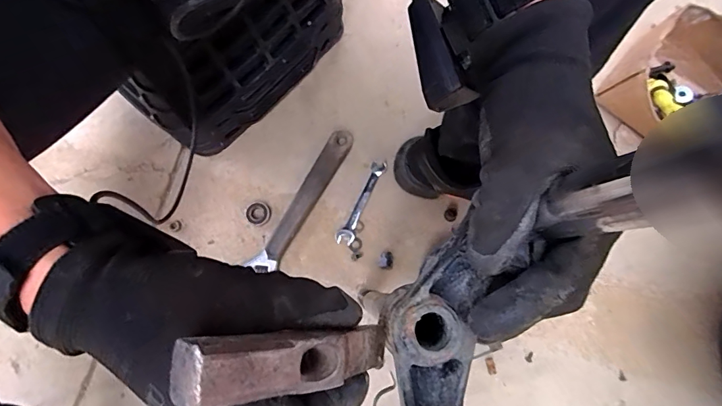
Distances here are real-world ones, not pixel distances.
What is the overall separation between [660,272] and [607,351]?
134 millimetres

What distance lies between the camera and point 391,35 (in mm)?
666

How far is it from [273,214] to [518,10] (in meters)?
0.46

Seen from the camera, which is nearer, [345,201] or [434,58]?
[434,58]

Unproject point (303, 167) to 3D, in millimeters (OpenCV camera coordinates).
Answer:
(-83, -52, 616)

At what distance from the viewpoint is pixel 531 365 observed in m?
0.56

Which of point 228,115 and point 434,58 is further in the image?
point 228,115

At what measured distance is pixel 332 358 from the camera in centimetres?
19.4

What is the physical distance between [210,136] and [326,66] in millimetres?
211

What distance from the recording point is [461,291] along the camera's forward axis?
9.74 inches

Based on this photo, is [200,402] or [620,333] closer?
[200,402]

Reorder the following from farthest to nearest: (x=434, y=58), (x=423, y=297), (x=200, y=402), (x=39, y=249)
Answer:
(x=434, y=58) > (x=423, y=297) > (x=39, y=249) > (x=200, y=402)

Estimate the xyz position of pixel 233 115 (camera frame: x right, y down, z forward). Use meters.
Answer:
(-0.175, -0.120, 0.582)

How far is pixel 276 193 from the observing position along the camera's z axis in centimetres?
61.1

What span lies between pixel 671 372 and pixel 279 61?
0.66 metres

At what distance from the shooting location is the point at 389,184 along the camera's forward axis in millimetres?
615

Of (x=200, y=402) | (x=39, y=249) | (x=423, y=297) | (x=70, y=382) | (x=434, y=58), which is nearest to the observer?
(x=200, y=402)

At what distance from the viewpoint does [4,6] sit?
1.098 ft

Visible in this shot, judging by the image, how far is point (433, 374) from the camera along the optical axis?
0.24 meters

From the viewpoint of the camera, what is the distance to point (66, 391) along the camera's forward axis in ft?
1.80

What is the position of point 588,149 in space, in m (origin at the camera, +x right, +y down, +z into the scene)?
(0.101, -0.024, 0.187)

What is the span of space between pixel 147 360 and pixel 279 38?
46.2cm

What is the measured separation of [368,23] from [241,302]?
586 millimetres
